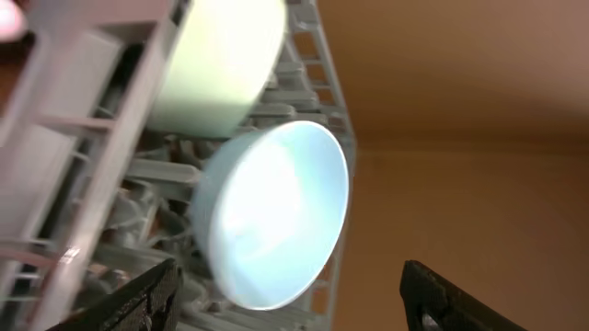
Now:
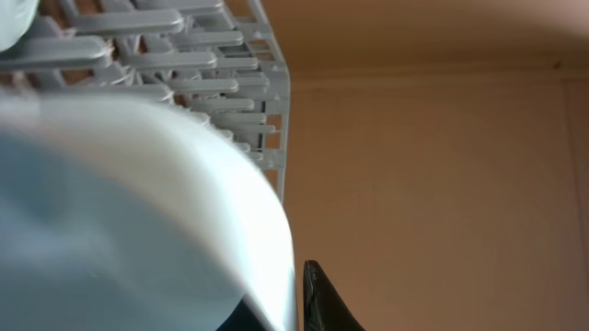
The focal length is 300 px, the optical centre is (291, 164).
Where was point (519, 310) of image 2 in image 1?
out of view
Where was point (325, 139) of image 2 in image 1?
[382, 204]
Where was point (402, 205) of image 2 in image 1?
[457, 279]
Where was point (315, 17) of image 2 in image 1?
[382, 100]
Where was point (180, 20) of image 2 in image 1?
[294, 112]
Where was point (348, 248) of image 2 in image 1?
[398, 316]
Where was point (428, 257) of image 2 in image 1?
out of view
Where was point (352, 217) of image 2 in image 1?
hidden
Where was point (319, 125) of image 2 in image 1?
[377, 191]
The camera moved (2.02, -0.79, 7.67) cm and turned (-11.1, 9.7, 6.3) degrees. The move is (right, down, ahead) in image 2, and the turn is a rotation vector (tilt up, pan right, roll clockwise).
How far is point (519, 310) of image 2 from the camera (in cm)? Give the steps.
Match in image 1: out of view, so can't triangulate
Depth by eye ≈ 57.8 cm
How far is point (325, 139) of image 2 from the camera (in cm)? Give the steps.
Match in image 1: (382, 204)
Lens distortion: small
Corrected for the turn = (382, 204) rotated by (11.1, -9.7, -6.3) degrees = (329, 138)
Shift in x = 329 - 325 = 4 px, too small to triangulate
Depth by eye ≈ 71.0 cm
